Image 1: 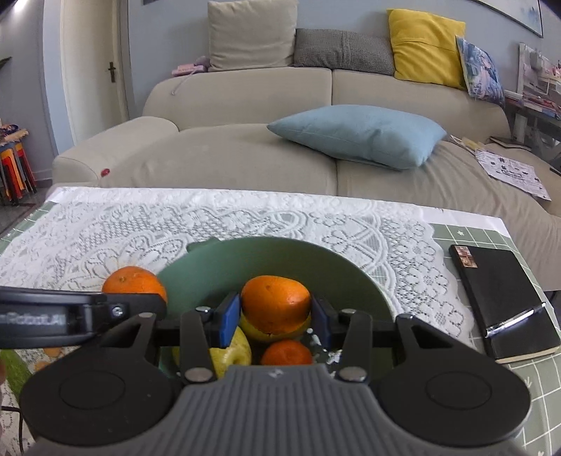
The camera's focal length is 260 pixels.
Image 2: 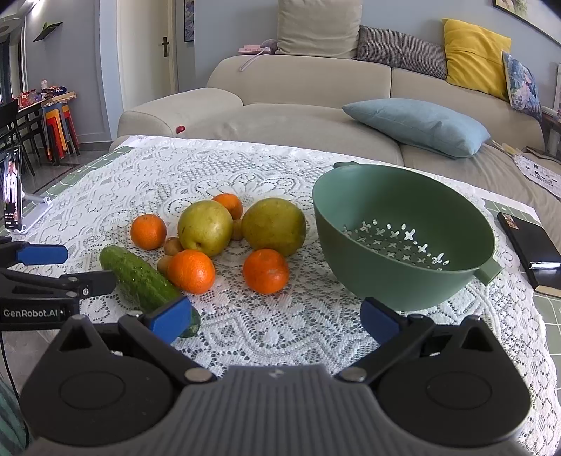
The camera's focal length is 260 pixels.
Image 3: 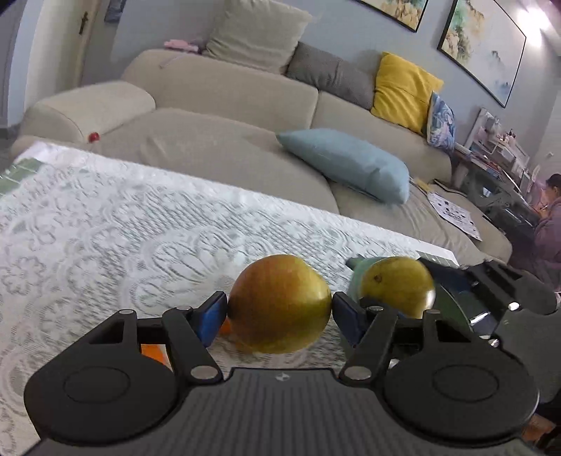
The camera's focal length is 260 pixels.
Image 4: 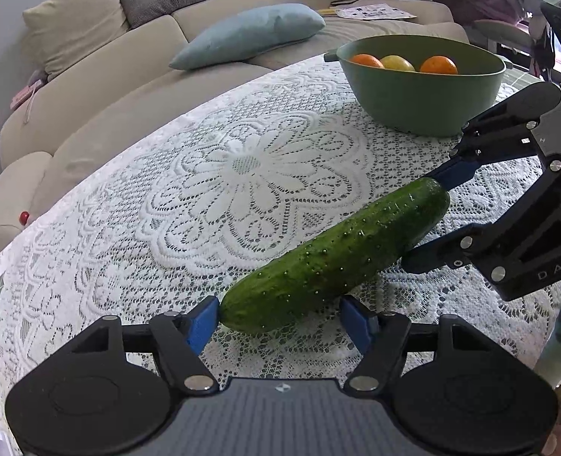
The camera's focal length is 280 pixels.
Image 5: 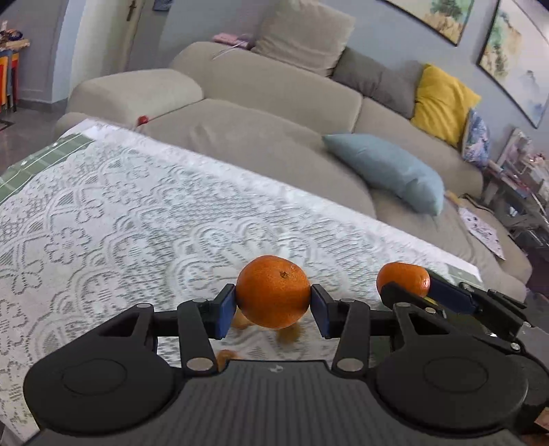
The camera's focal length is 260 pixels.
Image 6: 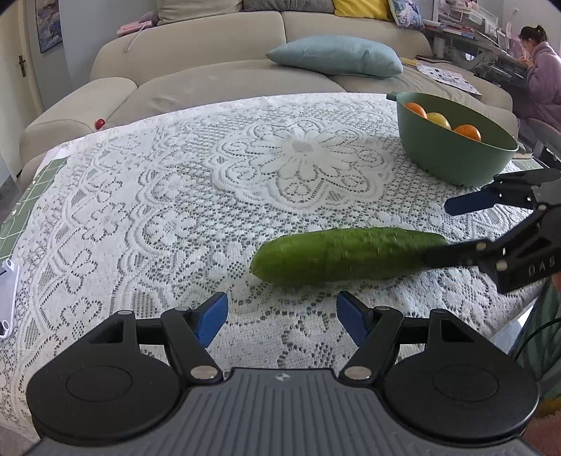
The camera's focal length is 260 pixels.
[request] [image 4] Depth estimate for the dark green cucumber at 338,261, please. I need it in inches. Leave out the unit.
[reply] 5.5
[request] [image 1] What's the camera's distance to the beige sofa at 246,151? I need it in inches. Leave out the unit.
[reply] 27.7
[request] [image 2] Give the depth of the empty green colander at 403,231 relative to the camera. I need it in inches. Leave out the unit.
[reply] 12.8
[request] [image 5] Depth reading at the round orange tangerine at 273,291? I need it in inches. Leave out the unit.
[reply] 5.3
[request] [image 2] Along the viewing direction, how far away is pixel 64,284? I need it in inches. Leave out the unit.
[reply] 4.8
